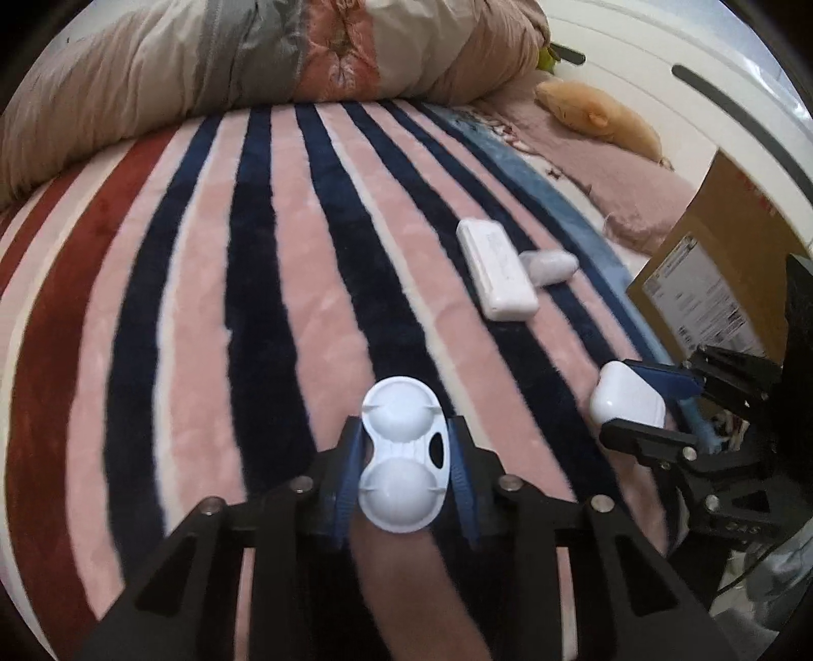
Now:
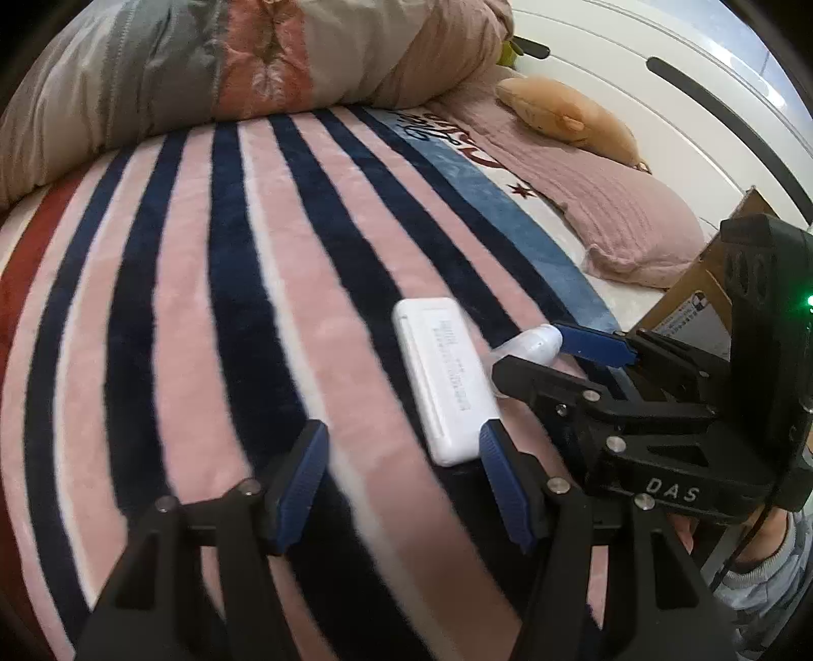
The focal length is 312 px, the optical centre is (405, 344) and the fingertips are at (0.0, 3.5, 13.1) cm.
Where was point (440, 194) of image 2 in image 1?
[488, 169]
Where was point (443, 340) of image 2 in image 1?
[493, 243]
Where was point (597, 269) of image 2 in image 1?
[615, 236]
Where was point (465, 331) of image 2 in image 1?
[507, 240]
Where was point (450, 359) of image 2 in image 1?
[499, 254]
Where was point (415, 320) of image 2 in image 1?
[473, 229]
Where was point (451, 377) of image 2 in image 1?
[498, 261]
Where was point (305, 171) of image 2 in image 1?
[379, 141]
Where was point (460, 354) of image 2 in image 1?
[506, 252]
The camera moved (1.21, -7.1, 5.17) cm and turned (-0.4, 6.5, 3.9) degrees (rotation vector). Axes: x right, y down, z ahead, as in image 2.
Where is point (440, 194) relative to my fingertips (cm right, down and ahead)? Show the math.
Match in image 1: (488, 169)
Lens distortion: too large to triangulate
Estimated depth ≈ 26.6 cm
Right of the camera ≈ 3.3 cm
Down from the camera ≈ -14.0 cm
Offset = (right, down, depth) − fingertips = (3.3, -14.0, 26.6) − (0.0, 3.5, 13.1) = (3.3, -17.5, 13.5) cm
Between the fingers? no
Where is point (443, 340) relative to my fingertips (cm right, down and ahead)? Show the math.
Match in image 1: (493, 243)
Lens distortion: too large to triangulate
Estimated depth ≈ 14.7 cm
Right of the camera = (x − centre x) × depth ÷ focal length = (443 − 405) × 14.7 ÷ 312 = 1.8 cm
Down from the camera = (y − centre y) × depth ÷ focal length = (340 − 344) × 14.7 ÷ 312 = -0.2 cm
Offset = (right, down, depth) − fingertips = (1.8, -0.2, 14.7) − (0.0, 3.5, 13.1) = (1.8, -3.7, 1.6) cm
Between the fingers? no
